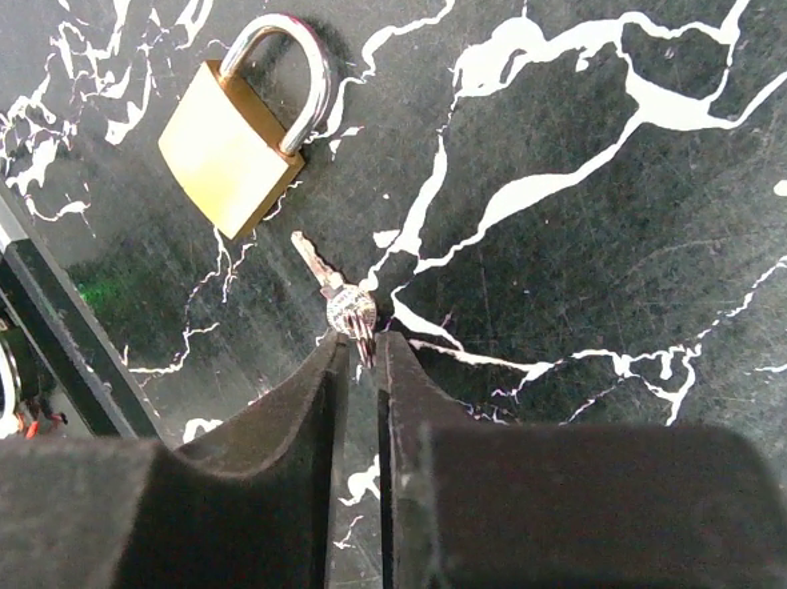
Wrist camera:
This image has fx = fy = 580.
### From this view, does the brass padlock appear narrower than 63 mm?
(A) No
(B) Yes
B

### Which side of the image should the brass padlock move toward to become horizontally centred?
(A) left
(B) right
B

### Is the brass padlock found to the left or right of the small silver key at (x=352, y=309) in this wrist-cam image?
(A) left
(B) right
A

